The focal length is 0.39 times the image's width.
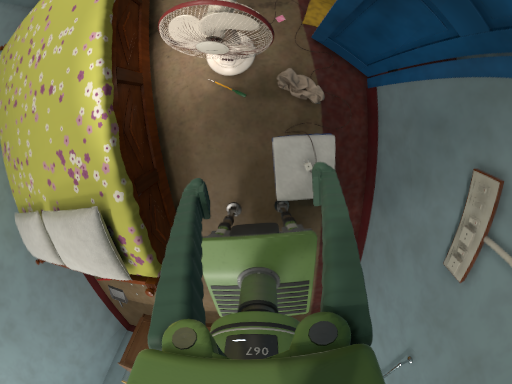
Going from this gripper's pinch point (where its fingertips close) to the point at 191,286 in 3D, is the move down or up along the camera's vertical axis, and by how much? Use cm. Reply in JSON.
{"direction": "down", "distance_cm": 5.2}

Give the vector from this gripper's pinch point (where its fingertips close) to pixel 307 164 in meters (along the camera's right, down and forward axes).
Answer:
(0.213, -0.109, 0.577)

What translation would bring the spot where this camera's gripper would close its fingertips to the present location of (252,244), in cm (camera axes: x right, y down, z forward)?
(-1.8, 21.7, 54.3)

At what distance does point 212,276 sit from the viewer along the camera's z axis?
85.5cm

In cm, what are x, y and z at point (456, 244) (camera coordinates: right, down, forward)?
(68.7, 18.0, 41.2)

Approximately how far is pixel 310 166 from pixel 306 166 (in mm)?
18

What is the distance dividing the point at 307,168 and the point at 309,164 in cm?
1.9

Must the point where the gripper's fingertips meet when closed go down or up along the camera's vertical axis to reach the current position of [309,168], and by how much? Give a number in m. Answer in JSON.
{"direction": "up", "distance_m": 0.093}

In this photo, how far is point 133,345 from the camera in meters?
1.431

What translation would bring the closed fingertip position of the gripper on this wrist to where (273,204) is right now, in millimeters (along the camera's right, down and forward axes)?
(109, 88, 1043)

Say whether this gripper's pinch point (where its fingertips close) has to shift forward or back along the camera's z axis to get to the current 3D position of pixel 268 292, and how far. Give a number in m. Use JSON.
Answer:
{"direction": "forward", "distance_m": 0.480}

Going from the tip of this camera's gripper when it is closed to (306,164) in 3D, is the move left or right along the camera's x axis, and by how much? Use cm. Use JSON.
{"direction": "right", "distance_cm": 20.8}

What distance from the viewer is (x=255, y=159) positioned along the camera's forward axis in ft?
3.839

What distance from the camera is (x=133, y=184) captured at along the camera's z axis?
79.7 centimetres

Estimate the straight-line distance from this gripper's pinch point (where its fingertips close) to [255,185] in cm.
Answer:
99.8

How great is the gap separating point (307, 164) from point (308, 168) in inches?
0.72

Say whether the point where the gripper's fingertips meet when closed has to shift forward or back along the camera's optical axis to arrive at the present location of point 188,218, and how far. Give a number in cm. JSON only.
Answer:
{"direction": "back", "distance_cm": 8.7}

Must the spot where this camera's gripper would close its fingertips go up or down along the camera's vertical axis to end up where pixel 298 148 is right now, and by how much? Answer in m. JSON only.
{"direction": "up", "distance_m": 0.177}

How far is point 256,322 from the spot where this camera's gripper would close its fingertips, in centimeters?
46.1

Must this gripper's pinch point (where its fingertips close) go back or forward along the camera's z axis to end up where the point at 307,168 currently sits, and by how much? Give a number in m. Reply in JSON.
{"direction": "forward", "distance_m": 0.584}
